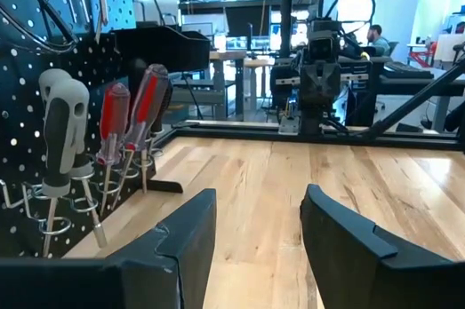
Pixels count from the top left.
**Must the end effector translate rightward to align with the silver shaft at x=53, y=199?**
No.

**How far is it, along the gripper's heading, from the fingertips to the silver shaft at x=53, y=199? Use cm.**
About 11.9 centimetres.

